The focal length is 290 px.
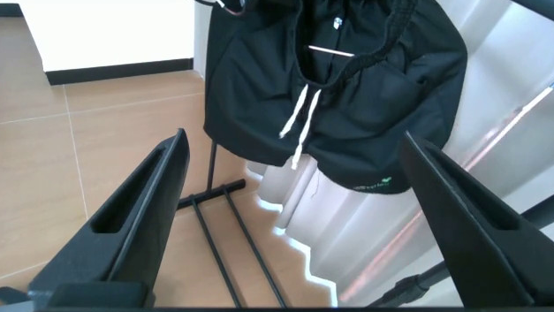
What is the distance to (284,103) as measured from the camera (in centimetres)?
58.1

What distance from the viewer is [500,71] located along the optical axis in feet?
1.68

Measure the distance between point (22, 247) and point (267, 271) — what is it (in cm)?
92.8

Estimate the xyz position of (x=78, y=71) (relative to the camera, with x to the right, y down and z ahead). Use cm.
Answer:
(-112.0, -47.8, 156.8)

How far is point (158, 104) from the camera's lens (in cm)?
163.1

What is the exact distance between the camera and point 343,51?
507 millimetres

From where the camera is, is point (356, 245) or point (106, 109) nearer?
point (356, 245)

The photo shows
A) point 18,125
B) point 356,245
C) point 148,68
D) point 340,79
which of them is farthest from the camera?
point 148,68

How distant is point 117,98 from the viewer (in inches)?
62.67

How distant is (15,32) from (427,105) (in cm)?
238.9

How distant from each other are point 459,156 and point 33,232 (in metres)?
1.43

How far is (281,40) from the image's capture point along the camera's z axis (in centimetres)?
52.5

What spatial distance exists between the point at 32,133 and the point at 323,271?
4.909 ft

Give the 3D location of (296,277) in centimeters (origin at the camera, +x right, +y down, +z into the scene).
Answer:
(8.3, 52.3, 123.2)

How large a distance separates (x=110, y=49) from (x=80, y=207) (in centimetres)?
92.0

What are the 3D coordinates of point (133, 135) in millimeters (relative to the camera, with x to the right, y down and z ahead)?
(-738, -105, 1452)

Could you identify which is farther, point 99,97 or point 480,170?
point 99,97

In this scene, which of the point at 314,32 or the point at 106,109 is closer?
the point at 314,32

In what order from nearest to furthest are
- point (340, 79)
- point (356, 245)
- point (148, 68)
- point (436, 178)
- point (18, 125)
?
point (436, 178), point (340, 79), point (356, 245), point (18, 125), point (148, 68)

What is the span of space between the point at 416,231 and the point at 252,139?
51.5cm

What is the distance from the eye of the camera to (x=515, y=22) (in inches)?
18.51

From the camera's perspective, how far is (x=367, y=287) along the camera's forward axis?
1014 millimetres

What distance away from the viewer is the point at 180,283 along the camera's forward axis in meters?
1.09
